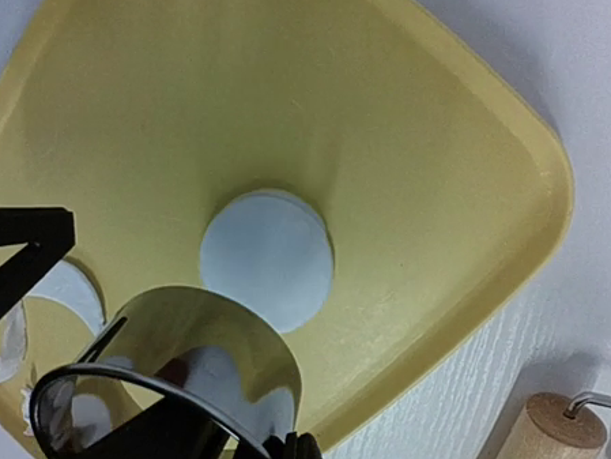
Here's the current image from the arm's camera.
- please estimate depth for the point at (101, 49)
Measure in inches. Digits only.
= 6.9
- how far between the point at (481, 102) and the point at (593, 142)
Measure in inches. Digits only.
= 1.9
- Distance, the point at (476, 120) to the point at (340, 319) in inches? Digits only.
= 3.7
